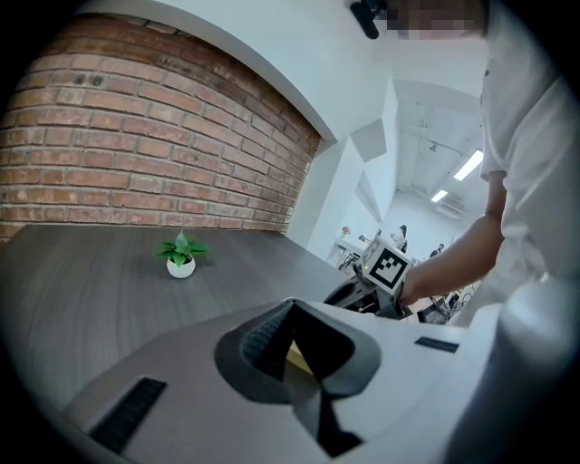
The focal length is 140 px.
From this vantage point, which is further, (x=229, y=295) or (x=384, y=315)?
(x=229, y=295)

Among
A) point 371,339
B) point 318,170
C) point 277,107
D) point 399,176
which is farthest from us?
point 399,176

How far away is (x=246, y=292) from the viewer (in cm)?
30.5

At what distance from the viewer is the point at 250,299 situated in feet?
0.95

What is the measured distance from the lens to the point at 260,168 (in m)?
0.61

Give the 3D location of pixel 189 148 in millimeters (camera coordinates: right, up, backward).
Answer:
(-347, 297, -365)

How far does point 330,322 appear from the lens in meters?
0.07

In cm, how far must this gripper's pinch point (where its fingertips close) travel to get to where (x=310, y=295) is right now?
30.0

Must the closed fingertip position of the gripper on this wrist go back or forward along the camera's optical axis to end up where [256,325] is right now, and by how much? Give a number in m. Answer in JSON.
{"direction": "back", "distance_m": 0.047}

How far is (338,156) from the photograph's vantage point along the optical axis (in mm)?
718

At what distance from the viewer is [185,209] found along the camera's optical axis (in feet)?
1.46

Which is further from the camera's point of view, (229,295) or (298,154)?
(298,154)

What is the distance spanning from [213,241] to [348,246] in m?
1.41

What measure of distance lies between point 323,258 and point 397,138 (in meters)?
2.71

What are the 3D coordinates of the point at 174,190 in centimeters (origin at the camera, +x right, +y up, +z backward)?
(-41.0, 15.2, -38.8)

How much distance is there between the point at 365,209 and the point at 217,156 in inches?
100.18

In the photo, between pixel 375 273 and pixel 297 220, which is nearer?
pixel 375 273

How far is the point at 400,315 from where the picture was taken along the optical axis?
0.627 ft

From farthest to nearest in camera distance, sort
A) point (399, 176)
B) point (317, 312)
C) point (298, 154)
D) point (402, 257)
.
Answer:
point (399, 176), point (298, 154), point (402, 257), point (317, 312)

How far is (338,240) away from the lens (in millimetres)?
1556

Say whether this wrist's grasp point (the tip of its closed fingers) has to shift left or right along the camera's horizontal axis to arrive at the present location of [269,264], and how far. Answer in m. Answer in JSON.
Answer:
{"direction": "left", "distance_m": 0.080}

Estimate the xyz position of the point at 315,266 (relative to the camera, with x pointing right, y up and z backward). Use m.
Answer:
(0.112, -0.145, -0.578)

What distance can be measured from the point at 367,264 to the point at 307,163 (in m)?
0.79

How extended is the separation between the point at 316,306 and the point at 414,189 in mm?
5664

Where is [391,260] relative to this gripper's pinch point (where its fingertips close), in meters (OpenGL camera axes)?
(0.156, 0.010, -0.078)

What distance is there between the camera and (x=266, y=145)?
22.52 inches

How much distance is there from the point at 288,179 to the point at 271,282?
60.0cm
